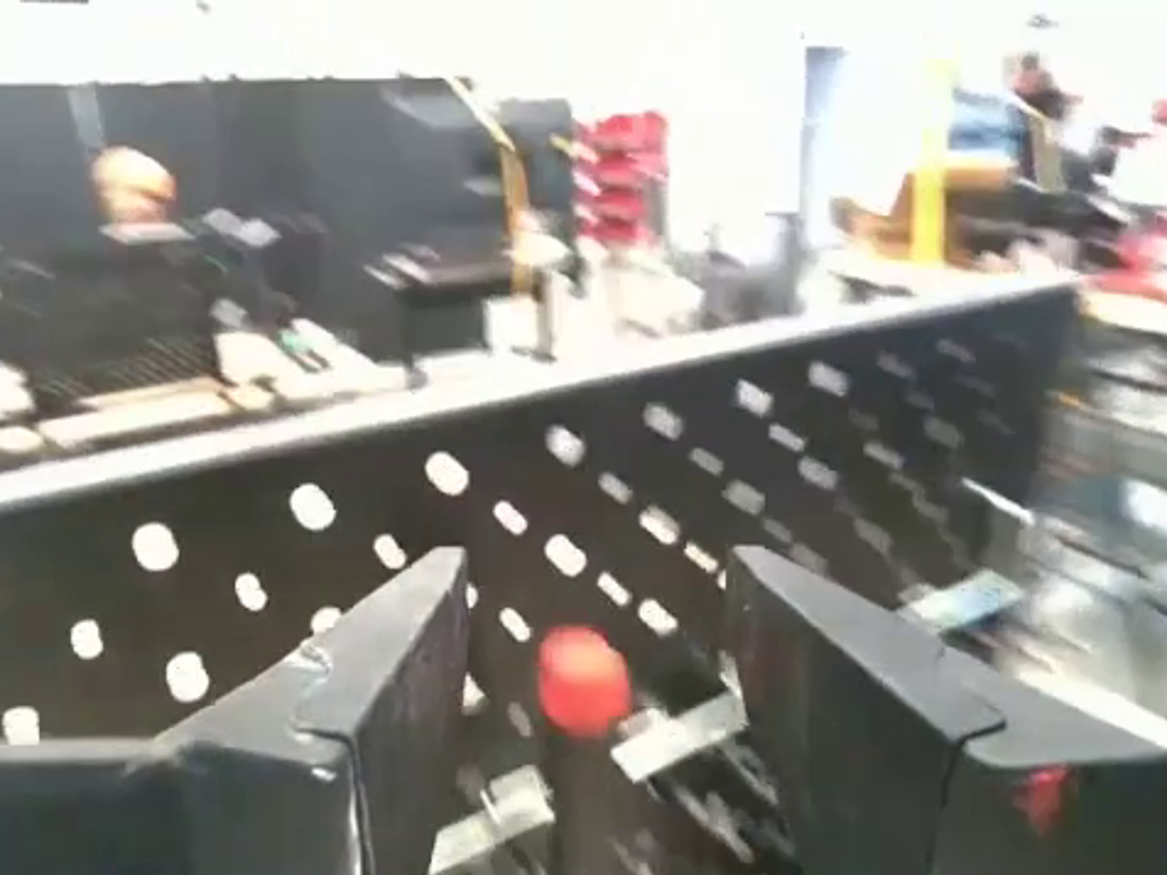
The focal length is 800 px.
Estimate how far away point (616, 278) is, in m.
3.463
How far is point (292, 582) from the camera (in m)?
0.140
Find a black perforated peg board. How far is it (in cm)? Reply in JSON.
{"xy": [84, 589], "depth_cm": 12.3}
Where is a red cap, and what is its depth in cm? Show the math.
Location: (587, 694)
Edge pixels: (540, 682), (628, 682)
Size in the image = 628 − 540 = 88 px
Actual size ≈ 1.5 cm
Depth = focal length × actual size / size in the image = 800 × 1.5 / 88 = 13.6 cm
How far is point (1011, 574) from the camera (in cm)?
24.8
